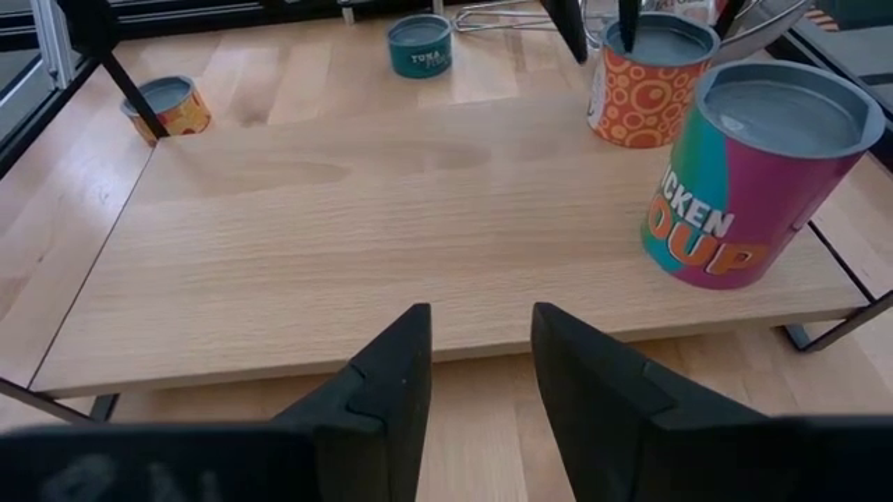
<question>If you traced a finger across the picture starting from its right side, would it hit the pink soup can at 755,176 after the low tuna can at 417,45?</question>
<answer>no</answer>
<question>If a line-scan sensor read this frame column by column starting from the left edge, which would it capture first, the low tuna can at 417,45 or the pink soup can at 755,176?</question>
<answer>the low tuna can</answer>
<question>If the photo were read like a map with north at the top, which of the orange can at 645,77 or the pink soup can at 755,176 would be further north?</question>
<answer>the orange can</answer>
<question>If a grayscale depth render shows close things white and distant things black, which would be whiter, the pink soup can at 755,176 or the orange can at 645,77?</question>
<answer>the pink soup can</answer>
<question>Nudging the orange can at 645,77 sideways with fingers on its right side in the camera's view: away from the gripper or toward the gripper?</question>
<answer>toward the gripper</answer>
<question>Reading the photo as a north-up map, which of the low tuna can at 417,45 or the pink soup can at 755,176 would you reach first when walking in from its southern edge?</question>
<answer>the pink soup can</answer>
